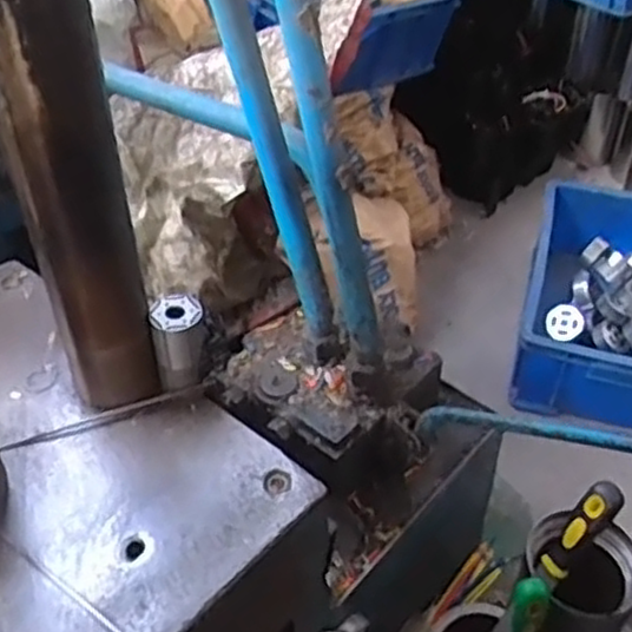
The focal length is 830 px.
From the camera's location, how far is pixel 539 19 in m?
1.611

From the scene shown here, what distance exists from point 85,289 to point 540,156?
1283mm

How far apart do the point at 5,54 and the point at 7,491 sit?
293mm

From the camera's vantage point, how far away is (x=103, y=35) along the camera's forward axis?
3.372 ft

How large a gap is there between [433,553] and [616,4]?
1.108 meters

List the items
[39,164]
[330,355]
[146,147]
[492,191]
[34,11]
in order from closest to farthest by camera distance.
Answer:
[34,11] → [39,164] → [330,355] → [146,147] → [492,191]

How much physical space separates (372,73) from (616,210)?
47.6cm

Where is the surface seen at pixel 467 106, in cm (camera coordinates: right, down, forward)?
(28.5, -39.3, 153.6)

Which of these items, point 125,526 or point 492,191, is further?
point 492,191

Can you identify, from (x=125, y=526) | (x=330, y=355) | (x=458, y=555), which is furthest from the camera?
(x=458, y=555)

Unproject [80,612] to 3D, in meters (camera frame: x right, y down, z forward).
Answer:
(-0.143, 0.180, 0.515)

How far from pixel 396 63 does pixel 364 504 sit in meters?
0.797

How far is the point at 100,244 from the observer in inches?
21.24

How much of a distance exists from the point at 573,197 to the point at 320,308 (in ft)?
2.630

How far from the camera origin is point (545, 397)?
1.172 meters

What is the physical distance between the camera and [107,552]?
0.545 metres

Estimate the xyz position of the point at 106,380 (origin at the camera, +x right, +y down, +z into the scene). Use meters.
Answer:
(-0.153, 0.047, 0.615)

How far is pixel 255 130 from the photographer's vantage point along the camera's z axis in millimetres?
641

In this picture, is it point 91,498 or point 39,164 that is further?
point 91,498

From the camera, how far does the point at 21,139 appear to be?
481 millimetres

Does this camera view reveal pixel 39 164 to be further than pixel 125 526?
No

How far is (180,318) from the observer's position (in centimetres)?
60.0

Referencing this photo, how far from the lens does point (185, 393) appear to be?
2.089 feet
